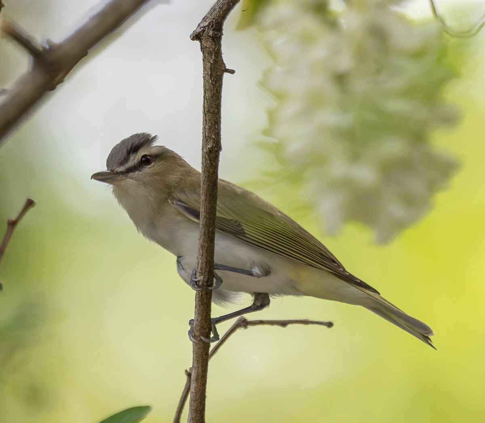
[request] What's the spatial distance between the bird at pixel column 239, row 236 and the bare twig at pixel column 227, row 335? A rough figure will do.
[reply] 6 cm
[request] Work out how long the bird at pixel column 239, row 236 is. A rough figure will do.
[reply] 14 cm
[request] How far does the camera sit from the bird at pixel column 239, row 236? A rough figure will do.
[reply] 28 cm
